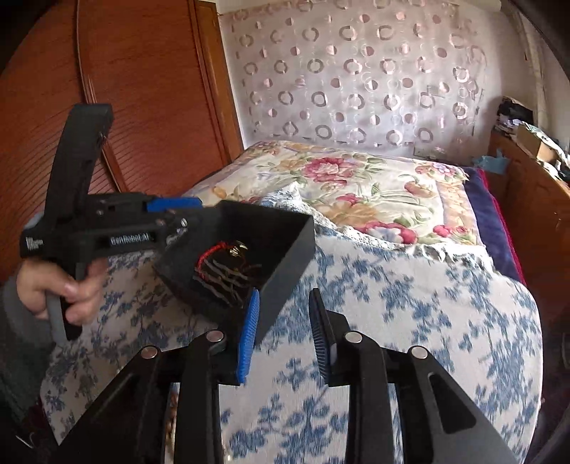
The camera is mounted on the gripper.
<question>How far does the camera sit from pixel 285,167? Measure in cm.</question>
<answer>Maybe 114.7 centimeters.</answer>
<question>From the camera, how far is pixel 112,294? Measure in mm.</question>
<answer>Roughly 250 millimeters.</answer>
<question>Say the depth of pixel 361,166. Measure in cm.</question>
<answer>The camera is 104.3 centimeters from pixel 361,166.</answer>
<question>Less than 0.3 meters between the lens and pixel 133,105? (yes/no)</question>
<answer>no</answer>
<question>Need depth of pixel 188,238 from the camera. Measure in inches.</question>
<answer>Roughly 9.3 inches from the viewpoint.</answer>
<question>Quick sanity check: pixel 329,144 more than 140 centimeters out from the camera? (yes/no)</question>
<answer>yes</answer>
